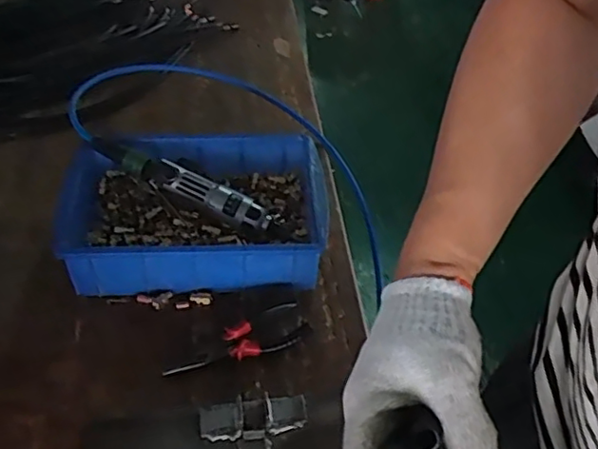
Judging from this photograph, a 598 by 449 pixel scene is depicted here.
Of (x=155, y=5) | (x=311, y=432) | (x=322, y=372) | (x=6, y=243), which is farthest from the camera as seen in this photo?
(x=155, y=5)

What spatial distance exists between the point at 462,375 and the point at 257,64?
81.6 centimetres

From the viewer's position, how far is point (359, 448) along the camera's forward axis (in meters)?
0.350

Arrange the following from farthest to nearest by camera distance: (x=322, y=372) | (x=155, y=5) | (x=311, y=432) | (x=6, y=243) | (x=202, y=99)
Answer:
(x=155, y=5) > (x=202, y=99) > (x=6, y=243) > (x=322, y=372) > (x=311, y=432)

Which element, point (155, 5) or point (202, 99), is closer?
point (202, 99)

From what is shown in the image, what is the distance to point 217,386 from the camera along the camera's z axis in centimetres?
63.7

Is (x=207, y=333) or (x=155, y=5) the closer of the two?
(x=207, y=333)

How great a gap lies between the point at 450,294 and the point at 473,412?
0.075m

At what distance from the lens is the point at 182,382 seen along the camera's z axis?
2.073 ft

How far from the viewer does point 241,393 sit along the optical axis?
62.7cm

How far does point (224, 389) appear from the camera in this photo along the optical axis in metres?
0.637

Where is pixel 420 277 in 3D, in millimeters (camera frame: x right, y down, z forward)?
(76, 33, 392)

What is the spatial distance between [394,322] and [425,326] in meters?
0.021

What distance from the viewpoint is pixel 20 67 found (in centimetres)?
92.5

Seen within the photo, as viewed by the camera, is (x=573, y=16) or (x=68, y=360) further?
(x=68, y=360)

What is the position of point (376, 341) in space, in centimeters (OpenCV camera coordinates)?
(4.7, 7.1, 38.4)

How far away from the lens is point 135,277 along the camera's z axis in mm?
676

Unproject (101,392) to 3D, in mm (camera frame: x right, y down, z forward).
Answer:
(-194, 165, 615)

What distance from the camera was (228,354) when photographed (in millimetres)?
653

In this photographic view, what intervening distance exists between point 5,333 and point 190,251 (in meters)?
0.213

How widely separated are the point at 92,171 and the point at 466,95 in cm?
51.0

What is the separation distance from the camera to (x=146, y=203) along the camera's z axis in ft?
2.510

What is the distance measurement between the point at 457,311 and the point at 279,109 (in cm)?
62.3
